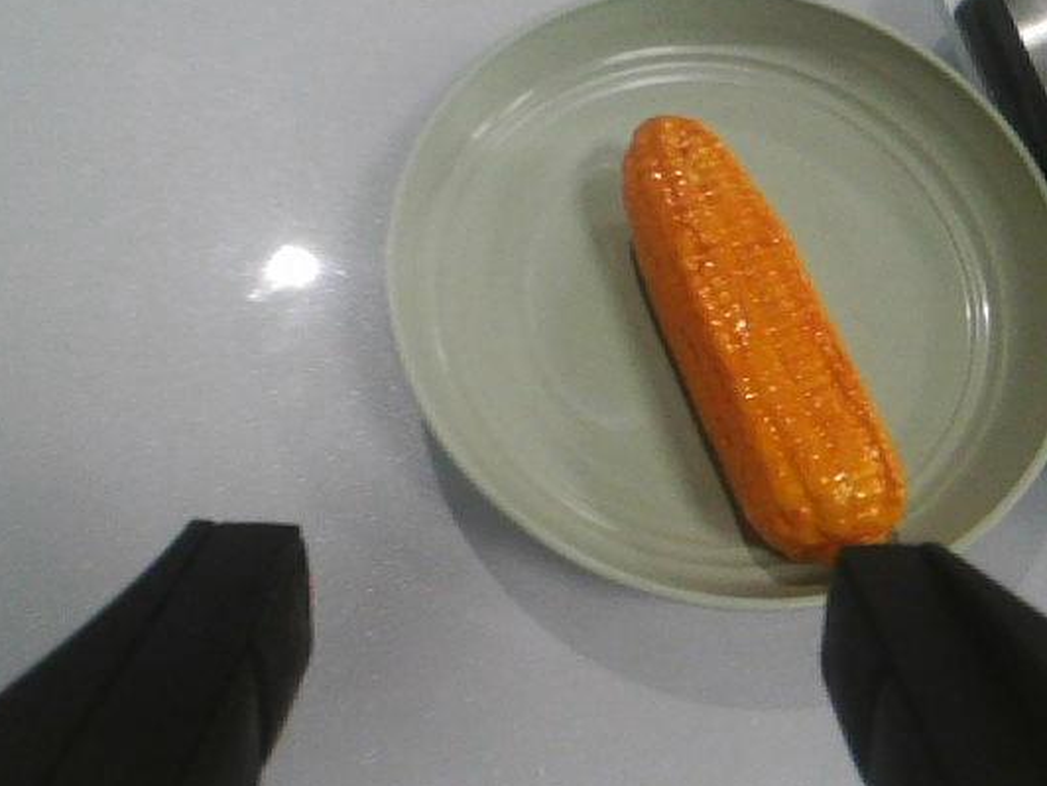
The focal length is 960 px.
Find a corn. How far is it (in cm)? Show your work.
Pixel: (784, 408)
Edges: (678, 372), (822, 302)
Size in pixels = √((822 − 678)² + (372 − 302)²) = 160 px
Physical size ≈ 4.3 cm
Depth = focal length × physical size ÷ size in pixels = 960 × 4.3 ÷ 160 = 25.8 cm
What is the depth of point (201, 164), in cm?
31.2
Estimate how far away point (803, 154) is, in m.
0.322
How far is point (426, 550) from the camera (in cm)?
26.8
